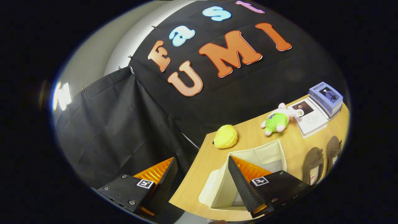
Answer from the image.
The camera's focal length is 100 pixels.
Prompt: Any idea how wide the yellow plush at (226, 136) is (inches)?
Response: around 6.0 inches

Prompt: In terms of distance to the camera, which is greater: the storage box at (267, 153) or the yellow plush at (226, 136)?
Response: the yellow plush

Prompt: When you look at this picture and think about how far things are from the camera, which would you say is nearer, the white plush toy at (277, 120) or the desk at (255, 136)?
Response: the white plush toy

